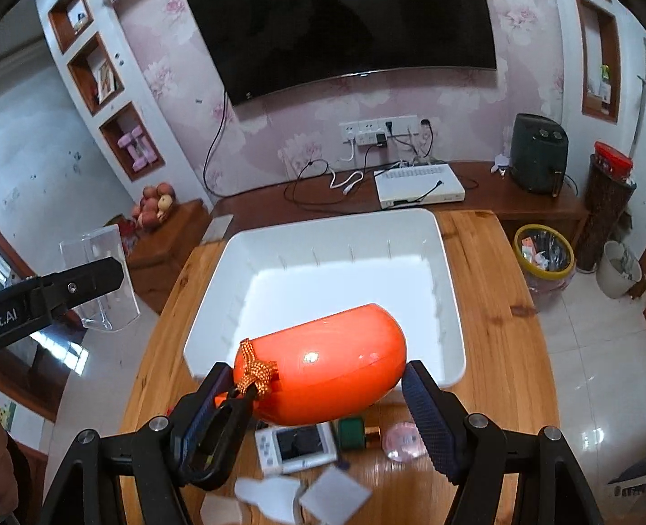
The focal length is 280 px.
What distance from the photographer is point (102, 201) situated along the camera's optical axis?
6.144ft

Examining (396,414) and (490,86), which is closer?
(396,414)

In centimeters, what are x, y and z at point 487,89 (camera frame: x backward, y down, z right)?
(-83.8, -73.6, 67.0)

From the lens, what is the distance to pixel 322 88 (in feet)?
3.157

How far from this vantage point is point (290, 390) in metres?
0.092

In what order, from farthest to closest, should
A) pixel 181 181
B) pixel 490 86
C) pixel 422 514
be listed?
1. pixel 181 181
2. pixel 490 86
3. pixel 422 514

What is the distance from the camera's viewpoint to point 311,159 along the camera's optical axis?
121.4 centimetres

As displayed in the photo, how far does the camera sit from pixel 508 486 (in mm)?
168

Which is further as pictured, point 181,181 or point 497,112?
point 181,181

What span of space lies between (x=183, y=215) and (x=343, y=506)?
4.148 feet

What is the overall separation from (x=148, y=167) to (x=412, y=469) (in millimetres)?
1515

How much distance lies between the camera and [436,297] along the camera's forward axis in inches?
13.75

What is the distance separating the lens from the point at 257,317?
413 mm

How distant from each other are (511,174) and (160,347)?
1322 millimetres

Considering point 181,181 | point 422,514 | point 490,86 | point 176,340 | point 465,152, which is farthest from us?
point 181,181

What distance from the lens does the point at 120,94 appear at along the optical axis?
0.829 metres

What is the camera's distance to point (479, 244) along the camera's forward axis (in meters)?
0.402

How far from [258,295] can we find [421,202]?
28.29 inches

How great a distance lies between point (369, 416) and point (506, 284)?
10.45 inches

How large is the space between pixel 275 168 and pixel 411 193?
0.650 meters

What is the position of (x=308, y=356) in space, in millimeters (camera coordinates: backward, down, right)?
(-98, 34, -5)

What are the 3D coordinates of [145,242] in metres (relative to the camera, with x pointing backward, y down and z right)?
(-1.110, -0.115, -0.823)

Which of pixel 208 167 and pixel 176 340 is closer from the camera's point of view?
pixel 176 340
